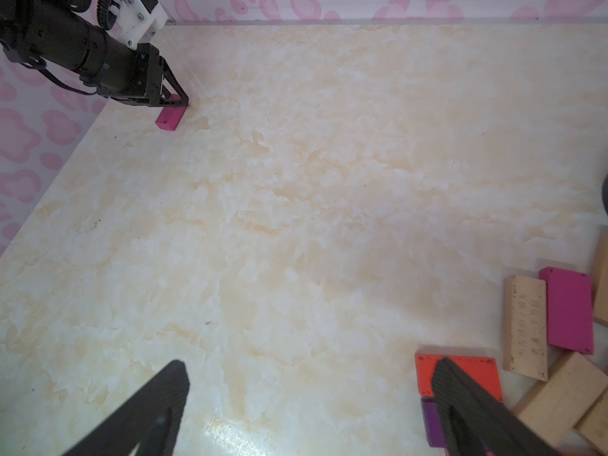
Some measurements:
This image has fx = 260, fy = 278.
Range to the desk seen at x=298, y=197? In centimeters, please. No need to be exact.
33 cm
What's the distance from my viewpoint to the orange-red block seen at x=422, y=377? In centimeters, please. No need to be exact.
22 cm
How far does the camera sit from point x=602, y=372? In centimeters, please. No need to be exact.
19 cm
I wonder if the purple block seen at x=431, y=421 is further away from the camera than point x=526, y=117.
no
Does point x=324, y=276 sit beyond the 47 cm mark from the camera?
no
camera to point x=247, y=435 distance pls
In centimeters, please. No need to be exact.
25 cm
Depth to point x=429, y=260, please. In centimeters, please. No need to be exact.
26 cm
